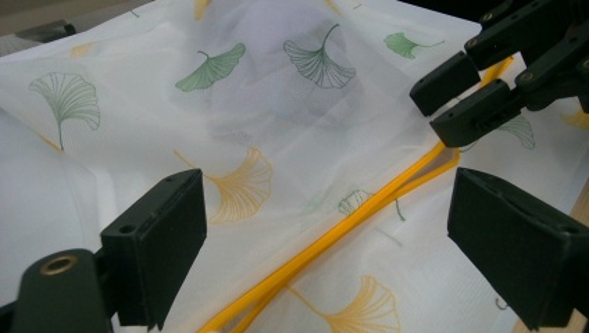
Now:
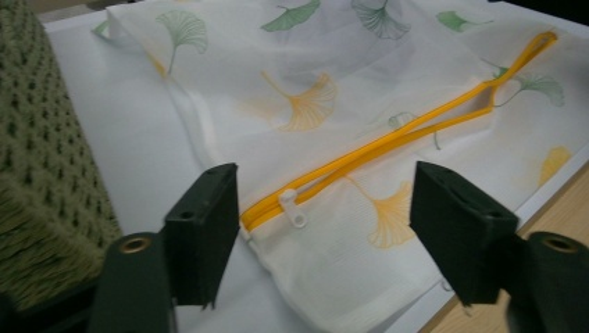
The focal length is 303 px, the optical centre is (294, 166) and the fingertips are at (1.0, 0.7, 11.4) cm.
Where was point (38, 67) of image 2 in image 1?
out of view
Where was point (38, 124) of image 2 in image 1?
out of view
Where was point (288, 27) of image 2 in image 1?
[208, 84]
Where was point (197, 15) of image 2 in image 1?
[88, 77]
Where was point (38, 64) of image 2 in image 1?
out of view
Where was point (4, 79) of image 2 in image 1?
out of view
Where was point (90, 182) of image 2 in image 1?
out of view
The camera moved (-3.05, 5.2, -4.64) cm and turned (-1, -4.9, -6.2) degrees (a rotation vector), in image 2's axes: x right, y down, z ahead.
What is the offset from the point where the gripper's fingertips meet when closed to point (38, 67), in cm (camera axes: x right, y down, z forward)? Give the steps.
Same point in image 1: out of view, so can't triangulate
Depth: about 21.6 cm
Right of the camera: about -18.5 cm
Down from the camera: about -7.2 cm
Offset = (right, down, depth) - fingertips = (-18.5, -7.2, 21.6) - (1.0, 0.7, 11.4) = (-19.5, -7.9, 10.2) cm
Would closing now pinch that exact spot? no
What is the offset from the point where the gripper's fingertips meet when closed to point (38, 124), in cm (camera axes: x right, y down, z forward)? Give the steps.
Same point in image 1: out of view, so can't triangulate
Depth: about 14.8 cm
Right of the camera: about -12.7 cm
Down from the camera: about -2.1 cm
Offset = (right, down, depth) - fingertips = (-12.7, -2.1, 14.8) - (1.0, 0.7, 11.4) = (-13.7, -2.8, 3.4) cm
Would closing now pinch that exact spot? no
